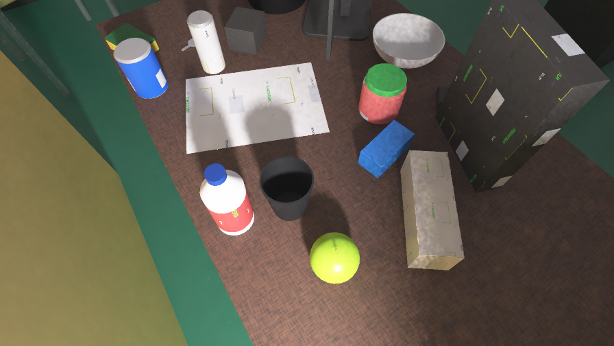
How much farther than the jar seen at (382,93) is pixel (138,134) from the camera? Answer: About 0.814 m
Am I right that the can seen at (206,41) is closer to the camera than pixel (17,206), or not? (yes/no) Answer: No
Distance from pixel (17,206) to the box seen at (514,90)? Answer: About 0.793 m
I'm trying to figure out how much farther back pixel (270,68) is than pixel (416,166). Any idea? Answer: About 0.221 m
